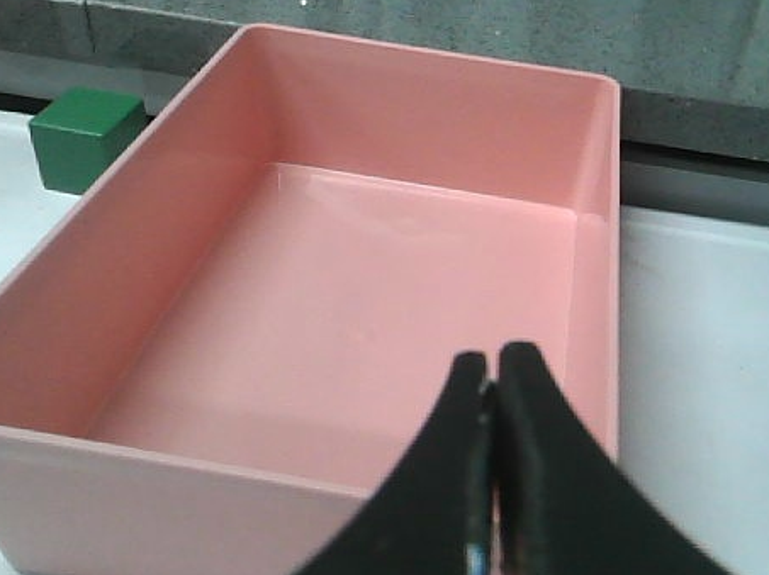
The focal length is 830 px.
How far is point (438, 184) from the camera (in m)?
0.575
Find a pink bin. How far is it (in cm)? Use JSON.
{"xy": [211, 363], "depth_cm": 42.7}
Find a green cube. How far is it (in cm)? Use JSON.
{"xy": [82, 133], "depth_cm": 50.8}
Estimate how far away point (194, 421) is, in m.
0.398
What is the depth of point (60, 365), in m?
0.360
